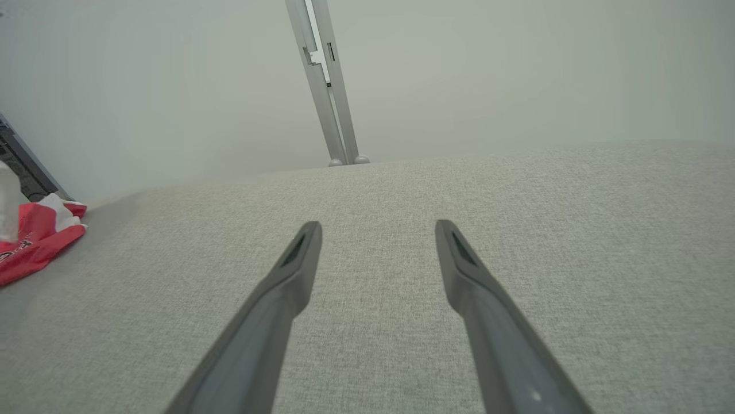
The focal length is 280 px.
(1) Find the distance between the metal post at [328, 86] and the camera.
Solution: 63.9cm
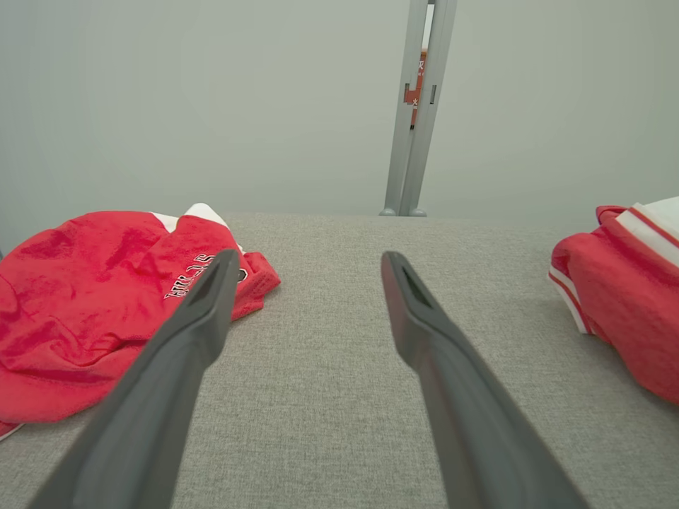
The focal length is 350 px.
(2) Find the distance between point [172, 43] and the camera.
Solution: 56.8cm
